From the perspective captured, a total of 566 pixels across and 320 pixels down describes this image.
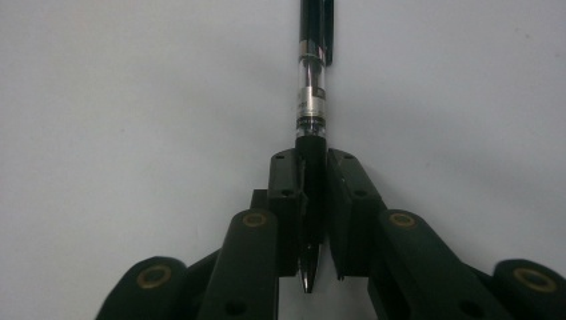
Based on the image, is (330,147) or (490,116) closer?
(330,147)

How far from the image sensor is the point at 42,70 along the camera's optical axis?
0.433 ft

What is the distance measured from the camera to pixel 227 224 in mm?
112

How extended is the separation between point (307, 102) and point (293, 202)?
3.8 centimetres

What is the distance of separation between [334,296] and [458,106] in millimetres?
95

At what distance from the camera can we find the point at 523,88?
5.00 inches

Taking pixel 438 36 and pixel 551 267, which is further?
pixel 438 36

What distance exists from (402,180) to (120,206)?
0.369 ft

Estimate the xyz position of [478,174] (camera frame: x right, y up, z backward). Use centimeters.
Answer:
(7.9, -0.6, -11.6)

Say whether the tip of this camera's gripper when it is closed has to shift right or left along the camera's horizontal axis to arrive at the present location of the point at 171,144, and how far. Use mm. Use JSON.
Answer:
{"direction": "left", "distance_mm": 55}

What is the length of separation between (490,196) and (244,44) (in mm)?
123

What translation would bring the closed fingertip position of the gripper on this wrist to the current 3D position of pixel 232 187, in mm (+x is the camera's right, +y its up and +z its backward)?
(-29, -4, -3)

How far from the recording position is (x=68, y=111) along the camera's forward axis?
126mm

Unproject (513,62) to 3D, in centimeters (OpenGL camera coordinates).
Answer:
(10.5, 4.5, -13.1)

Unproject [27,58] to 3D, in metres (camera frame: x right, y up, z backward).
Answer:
(-0.118, 0.047, -0.134)

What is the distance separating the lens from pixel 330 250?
8.8 centimetres

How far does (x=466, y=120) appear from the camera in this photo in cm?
12.3

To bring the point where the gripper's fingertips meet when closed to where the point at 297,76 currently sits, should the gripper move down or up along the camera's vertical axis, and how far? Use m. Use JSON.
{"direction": "up", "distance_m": 0.043}

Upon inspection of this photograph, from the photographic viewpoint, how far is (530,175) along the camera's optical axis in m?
0.12

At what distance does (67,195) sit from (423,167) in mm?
144

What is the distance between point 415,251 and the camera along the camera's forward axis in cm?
6.1

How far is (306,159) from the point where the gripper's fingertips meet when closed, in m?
0.02

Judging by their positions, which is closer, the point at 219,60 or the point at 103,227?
the point at 103,227

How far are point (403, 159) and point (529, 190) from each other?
0.164 ft

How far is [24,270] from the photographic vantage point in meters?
0.11
